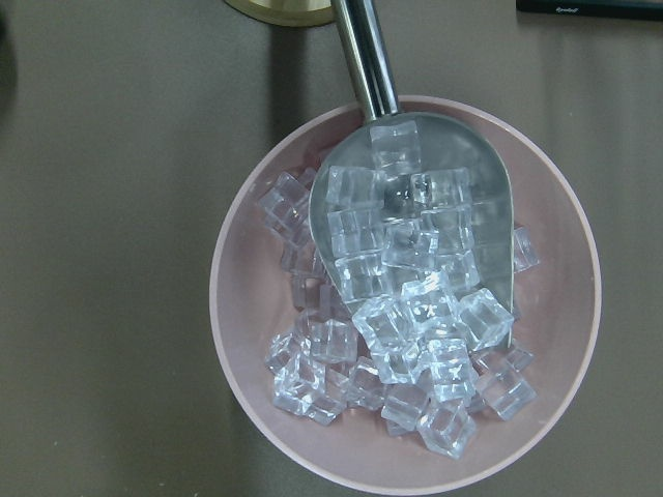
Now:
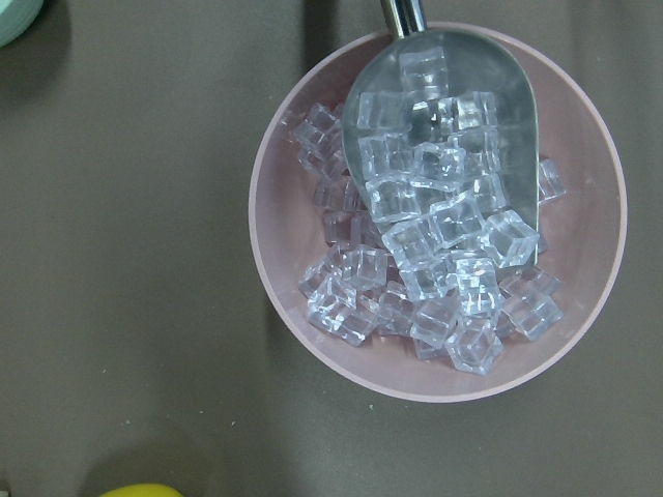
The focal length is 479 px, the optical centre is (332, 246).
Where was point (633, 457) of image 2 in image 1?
out of view
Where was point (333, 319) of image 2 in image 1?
[301, 399]
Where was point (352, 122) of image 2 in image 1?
[321, 195]
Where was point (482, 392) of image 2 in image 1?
[455, 483]
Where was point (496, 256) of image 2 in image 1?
[470, 336]
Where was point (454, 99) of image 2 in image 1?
[427, 176]
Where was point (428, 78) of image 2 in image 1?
[400, 153]
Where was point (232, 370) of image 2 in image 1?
[194, 439]
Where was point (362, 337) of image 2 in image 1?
[331, 415]
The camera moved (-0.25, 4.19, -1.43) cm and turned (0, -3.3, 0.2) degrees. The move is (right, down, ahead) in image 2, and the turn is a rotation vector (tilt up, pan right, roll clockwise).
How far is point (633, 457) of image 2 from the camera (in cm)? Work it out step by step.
Match in image 1: out of view, so can't triangulate
Depth ≈ 35.0 cm
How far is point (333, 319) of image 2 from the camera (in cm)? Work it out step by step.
Match in image 1: (301, 399)
Lens distortion: small
Corrected for the turn = (301, 399) rotated by (0, 3.3, -0.2) degrees = (329, 399)
Shift in y = 399 - 319 = 80 px
Pixels from centre = 399 - 246 = 153 px
Depth = (focal length × move down - pixels from centre × move ahead) / shift = (479 × 4.19 - 153 × (-1.43)) / 80 = (2007.01 - (-218.79)) / 80 = 2225.8 / 80 = 27.8 cm
